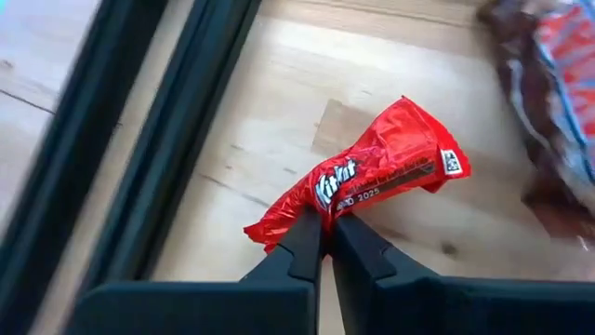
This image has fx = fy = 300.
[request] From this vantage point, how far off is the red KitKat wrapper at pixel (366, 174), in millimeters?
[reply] around 95 mm
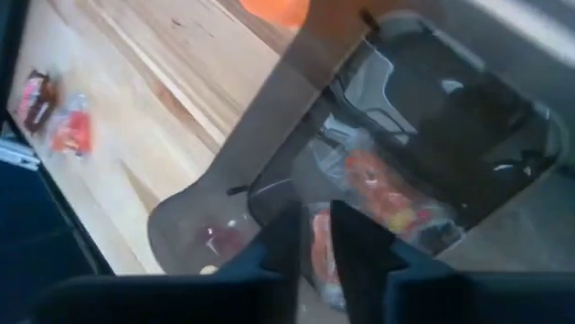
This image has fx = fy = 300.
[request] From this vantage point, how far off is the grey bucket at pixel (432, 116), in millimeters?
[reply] around 165 mm
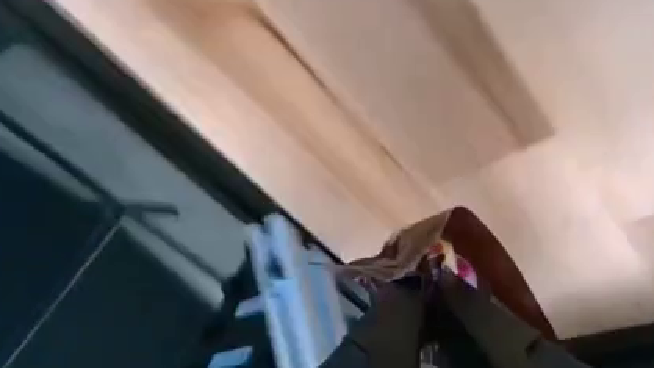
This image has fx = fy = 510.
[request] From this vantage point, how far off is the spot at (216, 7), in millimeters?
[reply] around 134 mm
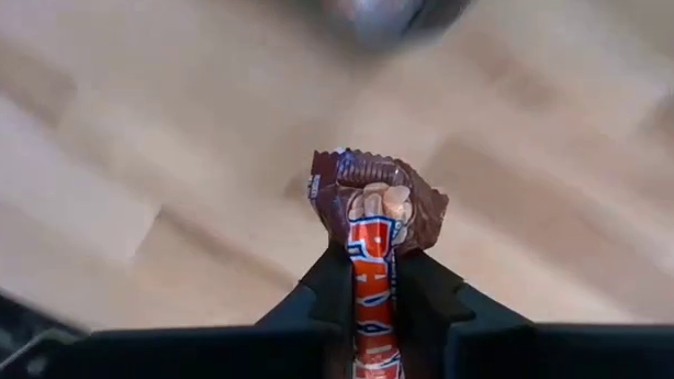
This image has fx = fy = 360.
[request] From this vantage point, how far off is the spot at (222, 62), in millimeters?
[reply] around 188 mm
